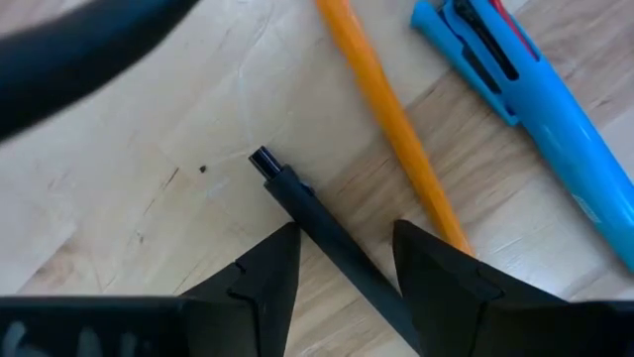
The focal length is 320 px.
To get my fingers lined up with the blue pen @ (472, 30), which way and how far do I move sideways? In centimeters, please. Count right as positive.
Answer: 2.9
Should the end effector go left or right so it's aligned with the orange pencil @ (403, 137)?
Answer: right
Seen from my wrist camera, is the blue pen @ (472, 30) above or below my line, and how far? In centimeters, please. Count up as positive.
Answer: 6.4
